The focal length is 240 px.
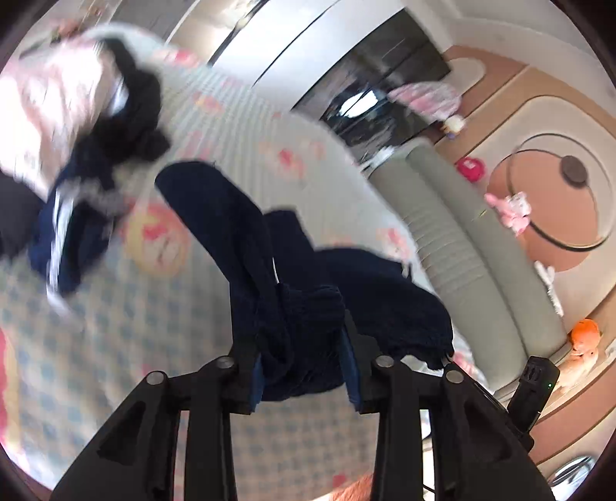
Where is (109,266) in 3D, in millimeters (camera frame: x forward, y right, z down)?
(200, -215, 12)

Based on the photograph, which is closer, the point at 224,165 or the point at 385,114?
the point at 224,165

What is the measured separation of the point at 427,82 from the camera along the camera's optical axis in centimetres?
151.1

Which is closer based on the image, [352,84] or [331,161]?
[331,161]

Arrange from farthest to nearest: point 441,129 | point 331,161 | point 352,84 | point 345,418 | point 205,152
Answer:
point 352,84, point 441,129, point 331,161, point 205,152, point 345,418

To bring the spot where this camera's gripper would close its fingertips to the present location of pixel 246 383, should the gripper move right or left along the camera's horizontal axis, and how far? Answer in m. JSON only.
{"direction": "left", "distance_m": 0.018}

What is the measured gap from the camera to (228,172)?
47.9cm

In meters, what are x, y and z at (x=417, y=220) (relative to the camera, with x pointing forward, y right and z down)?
(1.140, 0.607, -0.183)

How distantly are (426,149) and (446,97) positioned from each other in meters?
0.604

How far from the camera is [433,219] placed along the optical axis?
1.084 m

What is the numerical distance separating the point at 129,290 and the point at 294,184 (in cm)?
56.1

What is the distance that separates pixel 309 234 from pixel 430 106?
5.582 ft

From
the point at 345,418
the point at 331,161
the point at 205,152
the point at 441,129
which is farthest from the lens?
the point at 441,129

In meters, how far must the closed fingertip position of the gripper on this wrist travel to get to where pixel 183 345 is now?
0.168

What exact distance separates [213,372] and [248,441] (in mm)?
211

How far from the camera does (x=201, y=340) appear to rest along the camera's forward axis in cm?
24.0

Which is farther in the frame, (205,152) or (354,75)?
(354,75)

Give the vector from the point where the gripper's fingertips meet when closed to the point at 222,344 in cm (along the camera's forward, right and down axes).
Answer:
(12.4, -9.3, 7.0)

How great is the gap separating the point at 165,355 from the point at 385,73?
7.671ft

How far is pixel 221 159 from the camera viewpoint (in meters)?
0.495

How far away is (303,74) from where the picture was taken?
4.981ft

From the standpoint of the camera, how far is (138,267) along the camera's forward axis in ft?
0.754

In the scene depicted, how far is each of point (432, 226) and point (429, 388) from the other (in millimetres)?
1198

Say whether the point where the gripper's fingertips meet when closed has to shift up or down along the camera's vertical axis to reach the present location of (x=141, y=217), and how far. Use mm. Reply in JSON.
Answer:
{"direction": "up", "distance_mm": 86}

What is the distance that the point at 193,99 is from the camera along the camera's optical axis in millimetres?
543

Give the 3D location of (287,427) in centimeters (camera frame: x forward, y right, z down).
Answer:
(23.8, -1.8, 21.5)

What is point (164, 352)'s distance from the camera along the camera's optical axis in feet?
0.655
